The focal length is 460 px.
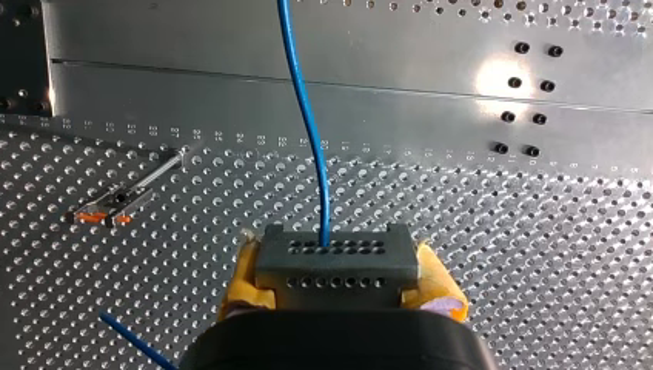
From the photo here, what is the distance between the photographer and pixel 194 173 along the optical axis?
446 mm

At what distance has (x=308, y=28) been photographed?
15.99 inches

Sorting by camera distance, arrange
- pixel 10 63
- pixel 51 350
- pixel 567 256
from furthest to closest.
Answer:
pixel 51 350 > pixel 567 256 > pixel 10 63

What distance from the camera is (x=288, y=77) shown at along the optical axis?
1.375ft

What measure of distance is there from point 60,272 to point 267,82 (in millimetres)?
290

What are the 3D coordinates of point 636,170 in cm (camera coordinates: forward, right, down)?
(44.9, 29.8, -2.7)

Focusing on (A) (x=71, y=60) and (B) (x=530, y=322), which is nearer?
(A) (x=71, y=60)

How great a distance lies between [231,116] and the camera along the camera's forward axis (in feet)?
1.411

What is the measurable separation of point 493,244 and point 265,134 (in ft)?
0.832

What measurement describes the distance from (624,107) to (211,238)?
0.412 meters

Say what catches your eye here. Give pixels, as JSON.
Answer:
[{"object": "grey connector", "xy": [336, 267]}]

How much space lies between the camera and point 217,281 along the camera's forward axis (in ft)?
1.585

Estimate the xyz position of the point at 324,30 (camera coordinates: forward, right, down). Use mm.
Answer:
(406, -4, -147)

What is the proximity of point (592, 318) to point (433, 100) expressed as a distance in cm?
29.8

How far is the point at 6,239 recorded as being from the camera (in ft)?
1.528

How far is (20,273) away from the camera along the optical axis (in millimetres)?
477

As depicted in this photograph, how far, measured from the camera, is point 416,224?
465 millimetres
